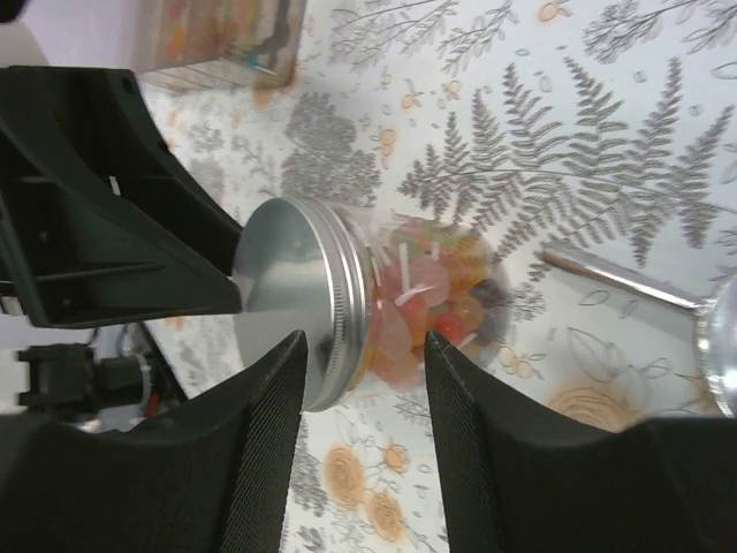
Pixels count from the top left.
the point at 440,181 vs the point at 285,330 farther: point at 440,181
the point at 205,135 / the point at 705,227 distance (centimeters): 46.5
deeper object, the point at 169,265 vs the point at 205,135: point at 205,135
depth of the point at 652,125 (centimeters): 17.2
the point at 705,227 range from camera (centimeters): 15.9
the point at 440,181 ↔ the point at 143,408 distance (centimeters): 50.5
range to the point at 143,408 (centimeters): 56.9
